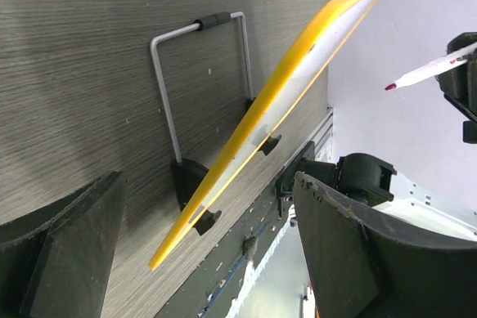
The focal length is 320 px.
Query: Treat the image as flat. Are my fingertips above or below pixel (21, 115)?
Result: below
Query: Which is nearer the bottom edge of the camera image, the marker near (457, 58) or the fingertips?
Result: the fingertips
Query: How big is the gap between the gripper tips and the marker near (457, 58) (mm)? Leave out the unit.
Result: 192
